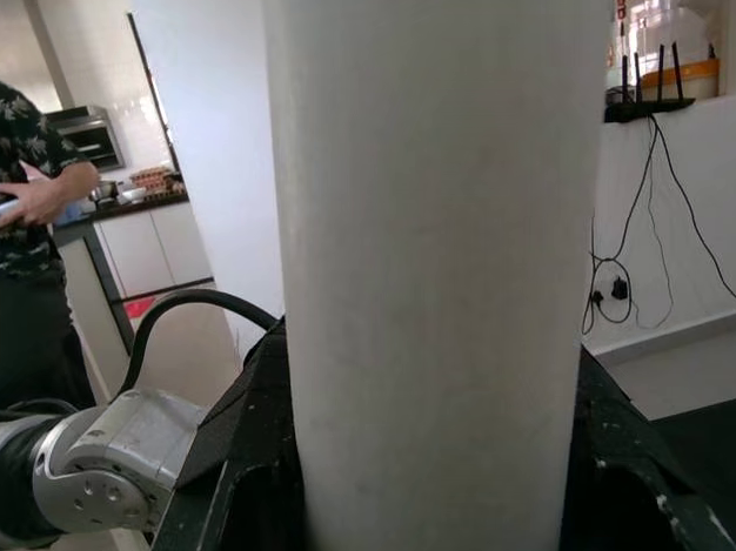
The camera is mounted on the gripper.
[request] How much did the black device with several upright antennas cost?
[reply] Can't tell from the photo.
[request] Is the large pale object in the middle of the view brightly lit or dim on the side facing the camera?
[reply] Dim
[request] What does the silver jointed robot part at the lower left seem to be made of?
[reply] It seems to be made of metal.
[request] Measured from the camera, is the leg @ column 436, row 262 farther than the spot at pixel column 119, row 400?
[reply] nope
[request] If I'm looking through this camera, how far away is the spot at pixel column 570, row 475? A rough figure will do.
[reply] around 63 millimetres
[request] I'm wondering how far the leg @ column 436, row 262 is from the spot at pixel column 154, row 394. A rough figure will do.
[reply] around 237 millimetres
